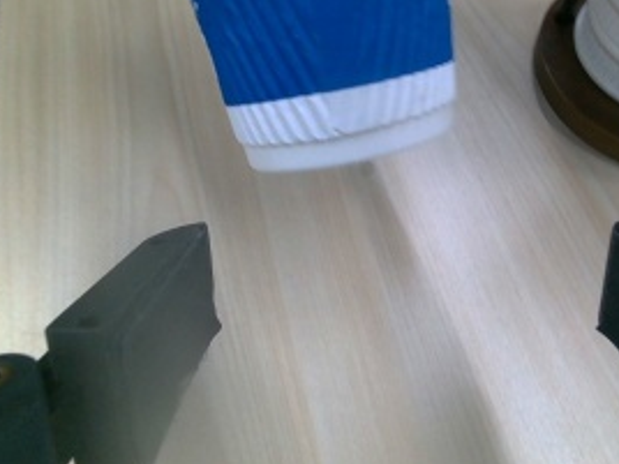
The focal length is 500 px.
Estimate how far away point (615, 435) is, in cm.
14.8
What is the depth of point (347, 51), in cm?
10.6
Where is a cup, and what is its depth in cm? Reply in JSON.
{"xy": [324, 17], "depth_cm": 10.2}
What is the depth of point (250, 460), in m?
0.151
